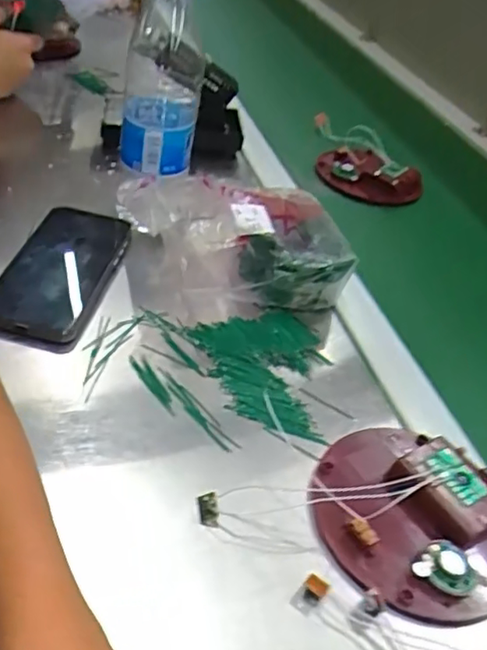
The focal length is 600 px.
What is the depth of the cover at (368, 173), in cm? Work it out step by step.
Edges: (317, 157), (419, 198)
True span ≈ 12.5 cm
Apparent span = √((419 - 317)² + (198 - 157)²) = 110 px
Depth = focal length · true span / apparent span = 600 · 12.5 / 110 = 68.2 cm
